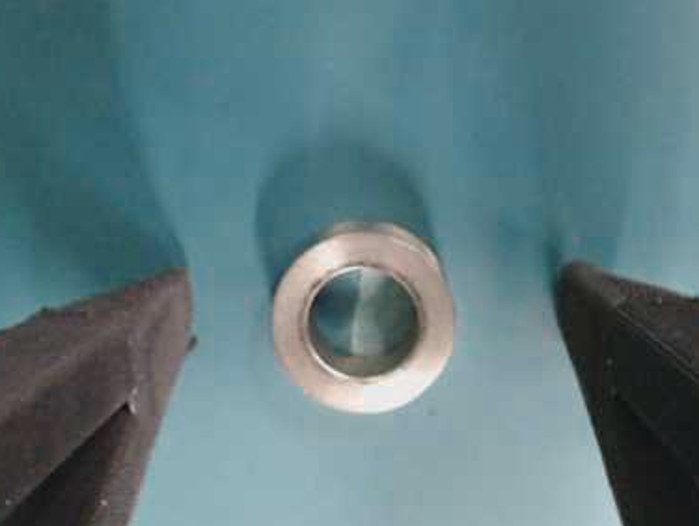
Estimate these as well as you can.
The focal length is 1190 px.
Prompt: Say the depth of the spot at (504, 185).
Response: roughly 15.0 cm

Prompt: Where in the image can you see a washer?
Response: (362, 316)

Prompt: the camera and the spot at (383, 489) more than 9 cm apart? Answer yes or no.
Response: yes

